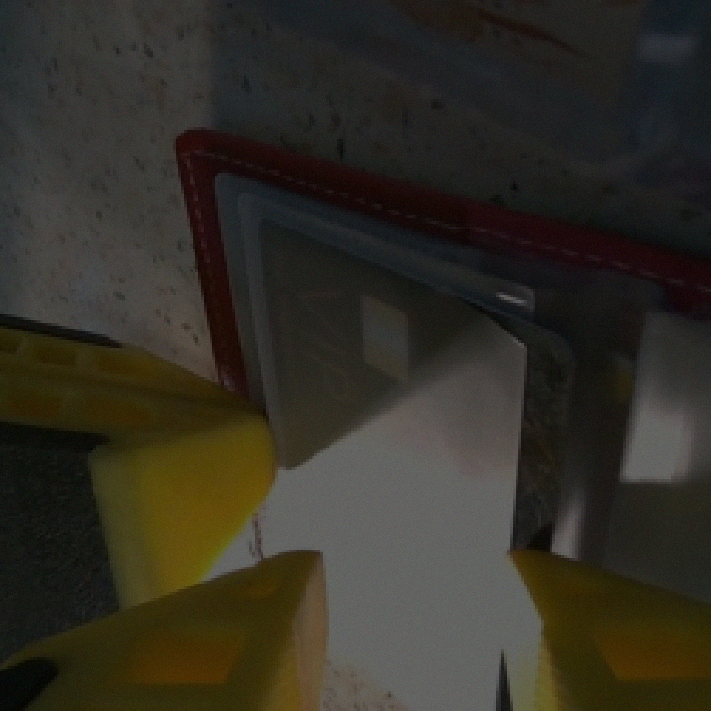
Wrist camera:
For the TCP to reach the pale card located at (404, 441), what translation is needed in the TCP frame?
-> Left by 0 cm; up by 1 cm; forward by 2 cm
